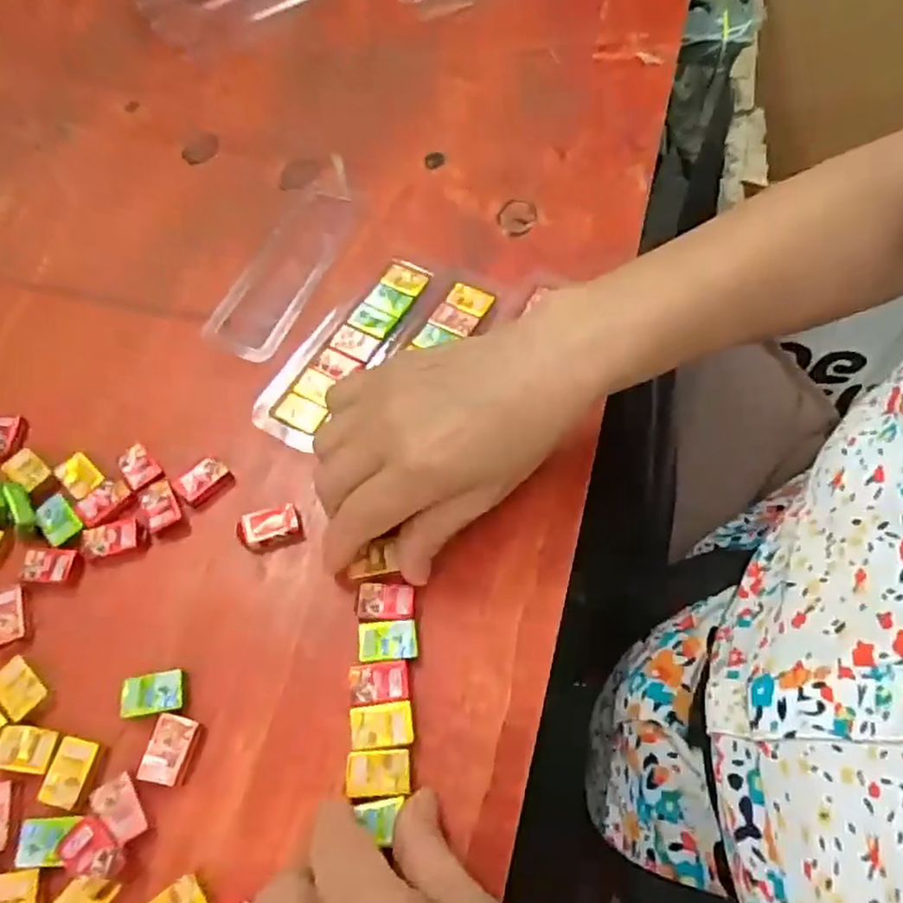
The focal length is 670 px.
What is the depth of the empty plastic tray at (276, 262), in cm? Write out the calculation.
Edge pixels: (344, 163), (219, 344)
Real size ≈ 13.4 cm
Size in the image = √((344 - 219)² + (344 - 163)²) = 220 px
Distance from the camera = focal length · real size / size in the image = 670 · 13.4 / 220 = 40.8 cm
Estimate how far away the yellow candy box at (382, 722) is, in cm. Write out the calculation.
Edge pixels: (349, 725), (413, 725)
Real size ≈ 2.6 cm
Size in the image = 413 - 349 = 64 px
Distance from the camera = focal length · real size / size in the image = 670 · 2.6 / 64 = 27.2 cm
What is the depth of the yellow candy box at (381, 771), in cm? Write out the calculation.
Edge pixels: (344, 774), (410, 774)
Real size ≈ 2.6 cm
Size in the image = 410 - 344 = 66 px
Distance from the camera = focal length · real size / size in the image = 670 · 2.6 / 66 = 26.4 cm
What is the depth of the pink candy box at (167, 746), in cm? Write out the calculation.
Edge pixels: (182, 715), (154, 784)
Real size ≈ 3.1 cm
Size in the image = √((182 - 154)² + (784 - 715)²) = 74 px
Distance from the camera = focal length · real size / size in the image = 670 · 3.1 / 74 = 28.1 cm
